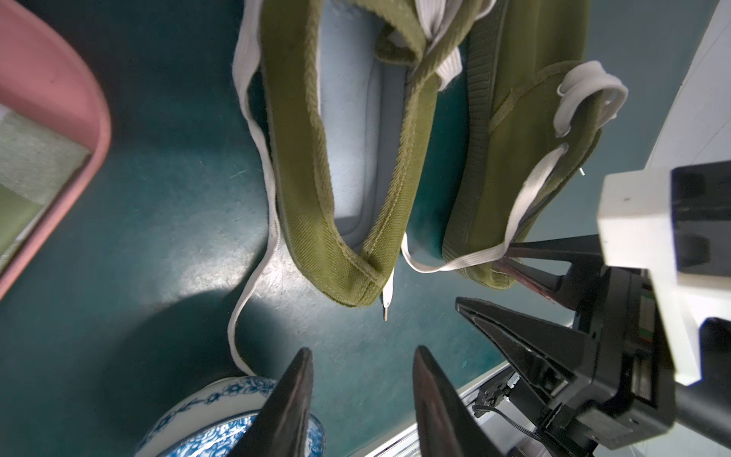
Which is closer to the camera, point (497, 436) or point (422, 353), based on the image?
point (422, 353)

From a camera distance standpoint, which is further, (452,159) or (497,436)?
(497,436)

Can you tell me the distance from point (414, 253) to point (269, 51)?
0.611 ft

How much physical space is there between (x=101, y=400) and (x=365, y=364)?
0.190 meters

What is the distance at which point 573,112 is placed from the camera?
0.442 ft

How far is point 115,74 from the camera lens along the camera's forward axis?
0.106 m

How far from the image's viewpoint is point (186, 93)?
0.119 meters

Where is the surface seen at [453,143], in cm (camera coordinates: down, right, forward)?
(-6.2, 7.6, 21.3)

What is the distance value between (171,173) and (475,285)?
30.6 centimetres

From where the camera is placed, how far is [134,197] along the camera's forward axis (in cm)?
12.2

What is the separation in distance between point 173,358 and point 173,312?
0.032 m

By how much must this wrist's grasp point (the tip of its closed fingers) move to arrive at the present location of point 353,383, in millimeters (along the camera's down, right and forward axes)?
(99, -8, 159)

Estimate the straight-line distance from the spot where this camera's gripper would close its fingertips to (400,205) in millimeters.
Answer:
77

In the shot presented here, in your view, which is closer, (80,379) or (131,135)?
(131,135)

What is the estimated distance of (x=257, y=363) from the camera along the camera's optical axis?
18.9 centimetres

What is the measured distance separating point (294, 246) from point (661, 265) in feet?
0.532

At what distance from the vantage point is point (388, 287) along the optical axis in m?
0.232

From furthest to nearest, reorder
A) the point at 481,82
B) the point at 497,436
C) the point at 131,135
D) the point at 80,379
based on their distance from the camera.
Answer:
the point at 497,436 → the point at 481,82 → the point at 80,379 → the point at 131,135

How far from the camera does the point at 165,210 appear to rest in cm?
13.0

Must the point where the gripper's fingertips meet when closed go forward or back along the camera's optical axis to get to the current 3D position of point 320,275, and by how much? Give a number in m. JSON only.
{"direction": "forward", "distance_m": 0.035}

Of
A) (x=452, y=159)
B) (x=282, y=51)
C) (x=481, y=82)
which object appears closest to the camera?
(x=282, y=51)

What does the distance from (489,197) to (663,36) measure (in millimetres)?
395

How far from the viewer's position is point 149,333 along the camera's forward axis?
0.479 feet

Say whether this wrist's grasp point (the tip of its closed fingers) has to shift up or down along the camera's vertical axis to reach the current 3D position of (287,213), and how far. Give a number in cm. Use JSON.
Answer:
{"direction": "up", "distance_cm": 5.4}

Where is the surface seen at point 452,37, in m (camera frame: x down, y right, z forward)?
(-0.057, 0.029, 0.084)

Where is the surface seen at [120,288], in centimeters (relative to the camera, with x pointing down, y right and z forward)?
(3.2, -12.5, 13.2)

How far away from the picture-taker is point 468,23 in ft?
0.267
